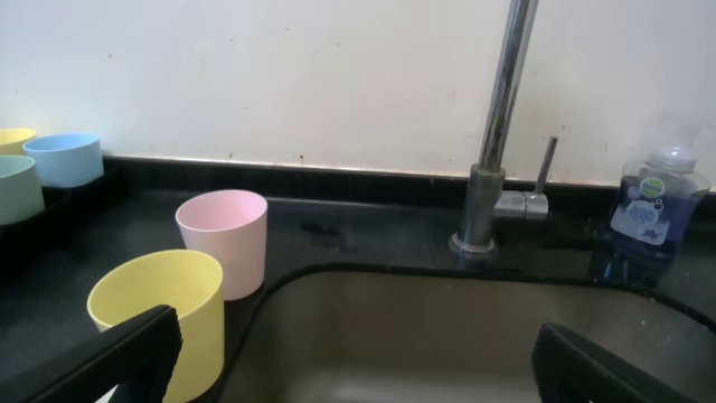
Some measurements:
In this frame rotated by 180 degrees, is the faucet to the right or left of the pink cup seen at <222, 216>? left
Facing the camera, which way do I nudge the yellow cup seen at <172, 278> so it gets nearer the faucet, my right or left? left
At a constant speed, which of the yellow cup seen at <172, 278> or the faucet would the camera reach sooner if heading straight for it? the yellow cup
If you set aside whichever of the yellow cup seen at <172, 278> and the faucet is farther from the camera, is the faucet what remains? no
